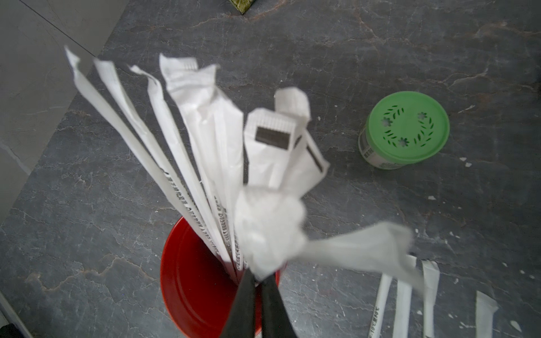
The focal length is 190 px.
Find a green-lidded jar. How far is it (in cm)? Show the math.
Pixel: (404, 133)
Edge pixels: (390, 94), (413, 163)
Size in pixels = sqrt((413 - 390)**2 + (163 - 94)**2) = 73 px
Actual size ~ 6.8 cm
Depth = focal length * actual size / size in pixels = 190 * 6.8 / 73 = 17.7 cm
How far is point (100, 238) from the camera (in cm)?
30.4
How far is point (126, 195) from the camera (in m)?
0.308
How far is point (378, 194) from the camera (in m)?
0.224
